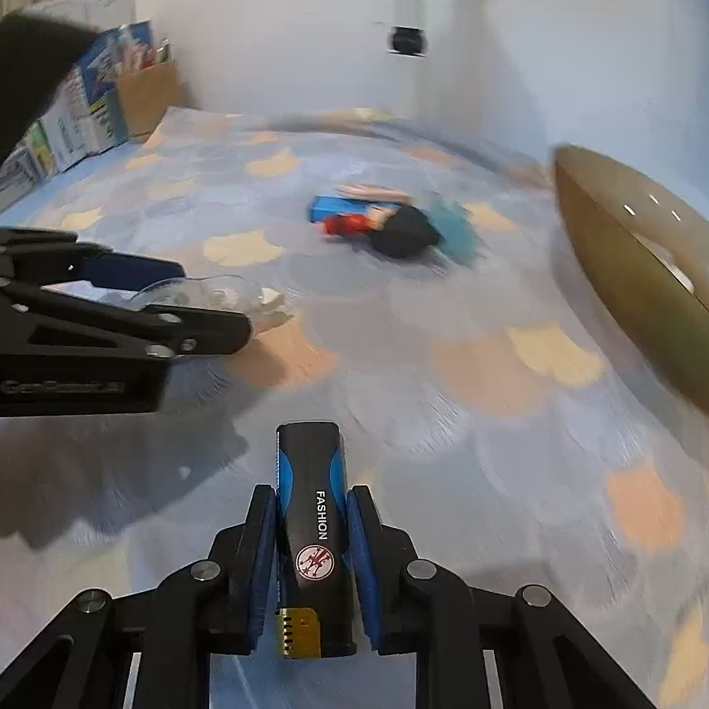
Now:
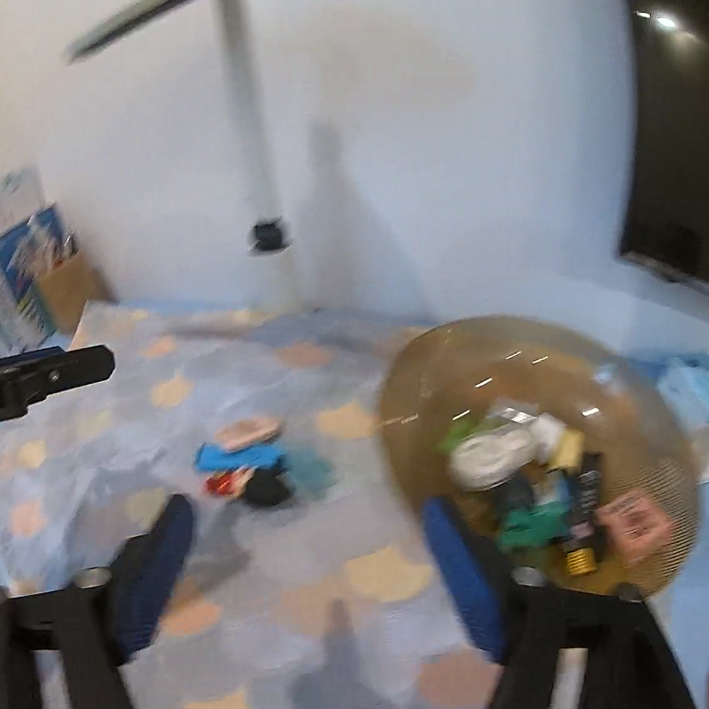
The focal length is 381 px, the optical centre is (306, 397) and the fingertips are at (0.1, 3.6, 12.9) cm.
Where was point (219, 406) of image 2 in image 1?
[335, 174]
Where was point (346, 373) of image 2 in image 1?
[479, 180]
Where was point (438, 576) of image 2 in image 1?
[611, 372]
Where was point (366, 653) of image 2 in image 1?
[547, 441]
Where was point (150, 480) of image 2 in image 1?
[242, 227]
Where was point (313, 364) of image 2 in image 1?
[443, 162]
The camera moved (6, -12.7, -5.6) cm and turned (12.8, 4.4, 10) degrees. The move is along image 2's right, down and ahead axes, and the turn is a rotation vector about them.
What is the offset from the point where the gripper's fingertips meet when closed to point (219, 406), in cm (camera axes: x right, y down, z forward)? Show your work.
Match in image 1: (335, 174)
Lens distortion: too large to triangulate
Estimated depth ≈ 36.4 cm
Right of the camera = (x - centre x) · depth / focal length = (219 - 306) · 36.4 / 381 = -8.3 cm
Down from the camera = (y - centre y) · depth / focal length = (406 - 397) · 36.4 / 381 = 0.9 cm
Offset = (right, down, depth) - fingertips = (-8.3, 0.9, 36.4) - (0.1, 3.6, 12.9) = (-8.4, -2.7, 23.5) cm
Is that point where the fingertips would close? no
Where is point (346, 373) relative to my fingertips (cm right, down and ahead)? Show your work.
Match in image 1: (479, 180)
Lens distortion: too large to triangulate
Estimated depth ≈ 38.0 cm
Right of the camera = (x - centre x) · depth / focal length = (346 - 306) · 38.0 / 381 = 4.0 cm
Down from the camera = (y - centre y) · depth / focal length = (373 - 397) · 38.0 / 381 = -2.4 cm
Offset = (right, down, depth) - fingertips = (4.0, -2.4, 38.0) - (0.1, 3.6, 12.9) = (3.9, -6.0, 25.1) cm
Is that point where the fingertips would close? no
